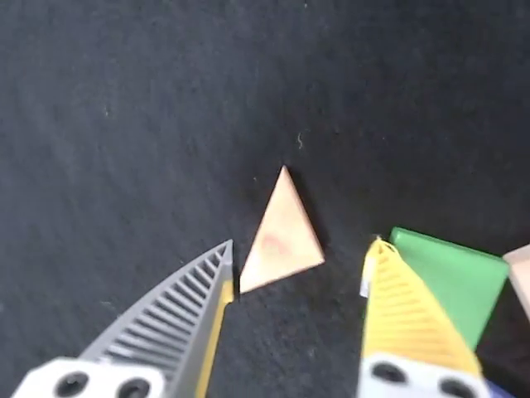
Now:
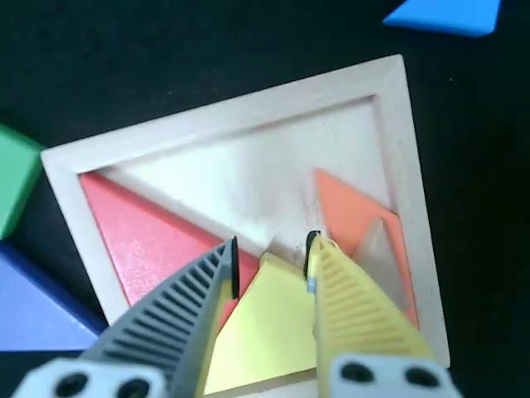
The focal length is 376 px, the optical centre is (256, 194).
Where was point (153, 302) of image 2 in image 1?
on the gripper
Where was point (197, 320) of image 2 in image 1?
on the gripper
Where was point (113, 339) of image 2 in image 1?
on the gripper
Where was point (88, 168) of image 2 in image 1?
out of view
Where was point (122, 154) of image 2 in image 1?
out of view
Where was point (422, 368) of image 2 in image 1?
on the gripper
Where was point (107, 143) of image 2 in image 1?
out of view
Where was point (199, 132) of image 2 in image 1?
out of view
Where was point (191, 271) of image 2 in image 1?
on the gripper
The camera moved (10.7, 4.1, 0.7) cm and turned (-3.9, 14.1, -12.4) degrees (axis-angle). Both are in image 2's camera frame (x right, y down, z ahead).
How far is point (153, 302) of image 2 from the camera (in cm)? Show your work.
In image 1: it moves with the camera, so can't triangulate
Depth ≈ 9.6 cm
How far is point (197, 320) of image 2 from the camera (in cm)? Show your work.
In image 1: it moves with the camera, so can't triangulate
Depth ≈ 9.1 cm
